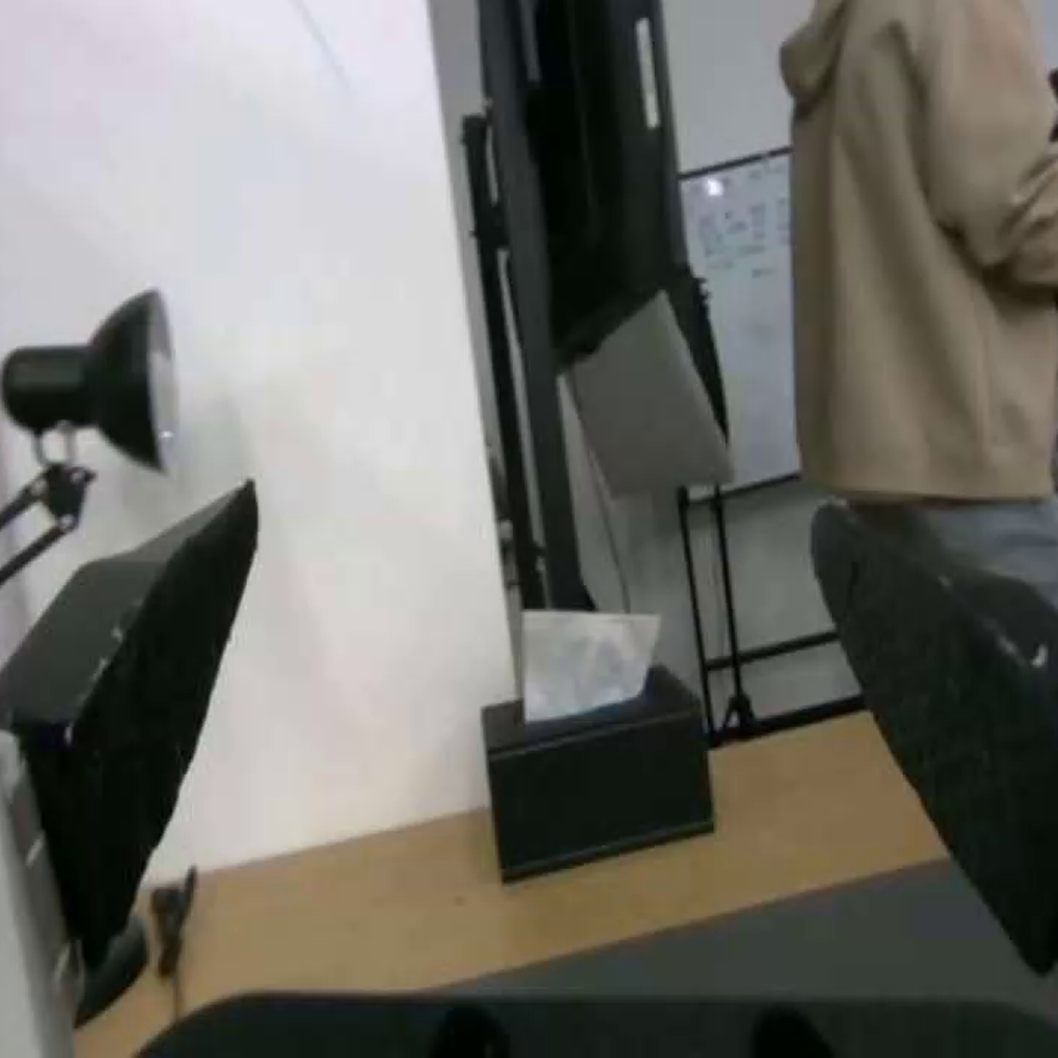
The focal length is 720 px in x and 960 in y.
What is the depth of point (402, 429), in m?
0.802
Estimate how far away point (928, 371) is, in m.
1.146
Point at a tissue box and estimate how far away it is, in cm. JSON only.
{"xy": [608, 782], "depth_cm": 64.0}
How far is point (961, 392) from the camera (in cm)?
111.5
